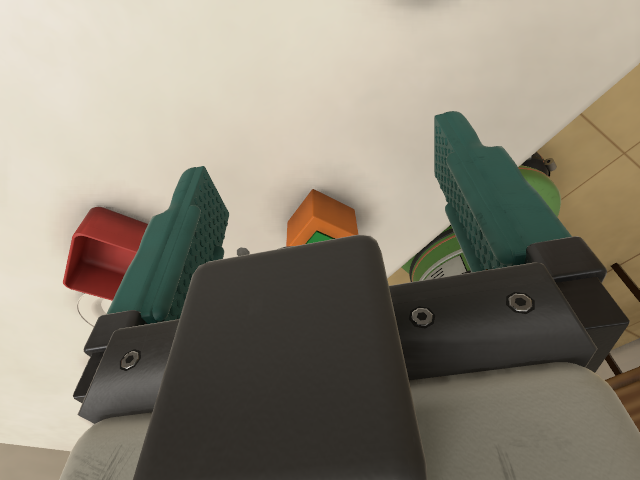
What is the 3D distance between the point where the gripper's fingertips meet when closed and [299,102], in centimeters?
17.7

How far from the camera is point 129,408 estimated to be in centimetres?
6.8

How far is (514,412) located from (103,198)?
0.414 m

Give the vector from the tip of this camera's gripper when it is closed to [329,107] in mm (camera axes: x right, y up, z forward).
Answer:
(8, 84, 157)

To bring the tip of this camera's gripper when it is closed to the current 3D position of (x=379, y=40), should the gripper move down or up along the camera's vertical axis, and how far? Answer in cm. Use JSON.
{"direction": "up", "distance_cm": 12.3}

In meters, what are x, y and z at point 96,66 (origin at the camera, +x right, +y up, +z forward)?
(-0.176, 0.137, 0.283)

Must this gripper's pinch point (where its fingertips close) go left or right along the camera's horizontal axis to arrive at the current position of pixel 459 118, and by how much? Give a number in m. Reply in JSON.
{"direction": "right", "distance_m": 0.051}

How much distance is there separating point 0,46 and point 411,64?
31.5 centimetres

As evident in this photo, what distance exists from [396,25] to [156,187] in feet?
0.873

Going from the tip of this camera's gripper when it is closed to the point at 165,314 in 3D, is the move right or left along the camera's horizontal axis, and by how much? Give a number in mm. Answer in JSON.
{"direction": "left", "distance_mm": 44}

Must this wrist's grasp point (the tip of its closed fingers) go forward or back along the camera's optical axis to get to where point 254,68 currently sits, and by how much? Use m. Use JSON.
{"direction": "forward", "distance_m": 0.133}

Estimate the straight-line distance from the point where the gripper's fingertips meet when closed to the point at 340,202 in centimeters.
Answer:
23.0

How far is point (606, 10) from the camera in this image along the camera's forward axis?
0.267 metres

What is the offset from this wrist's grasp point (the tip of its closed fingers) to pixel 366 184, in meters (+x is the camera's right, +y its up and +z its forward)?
(0.047, 0.027, 0.216)

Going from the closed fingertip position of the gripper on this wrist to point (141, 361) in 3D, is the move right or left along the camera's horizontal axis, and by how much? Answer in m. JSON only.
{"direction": "left", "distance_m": 0.038}

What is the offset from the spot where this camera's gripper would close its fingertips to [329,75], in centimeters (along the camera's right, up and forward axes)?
(0.7, 10.4, 13.8)

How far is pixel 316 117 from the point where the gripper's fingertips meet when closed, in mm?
181

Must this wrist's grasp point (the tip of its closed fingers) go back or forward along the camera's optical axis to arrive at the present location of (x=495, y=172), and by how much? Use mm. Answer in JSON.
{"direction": "back", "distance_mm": 49}

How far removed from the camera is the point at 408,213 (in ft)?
1.313

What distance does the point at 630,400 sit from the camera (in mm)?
1399
